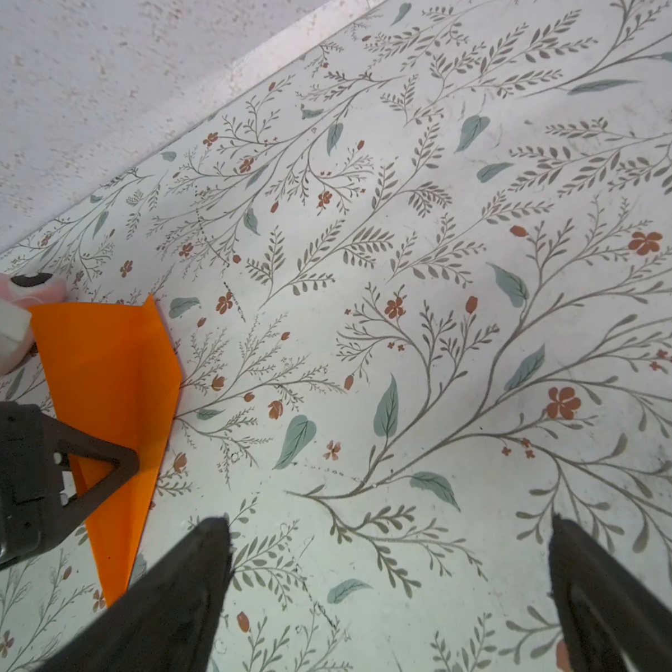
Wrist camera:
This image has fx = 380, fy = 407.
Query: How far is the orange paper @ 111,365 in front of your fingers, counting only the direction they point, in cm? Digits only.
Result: 17
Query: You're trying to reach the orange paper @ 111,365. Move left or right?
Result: left
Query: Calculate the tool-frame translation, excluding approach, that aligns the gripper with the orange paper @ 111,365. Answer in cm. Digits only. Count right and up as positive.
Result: (-20, -6)
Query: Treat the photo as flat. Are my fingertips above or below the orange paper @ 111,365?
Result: below
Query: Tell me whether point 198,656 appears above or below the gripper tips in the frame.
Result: below
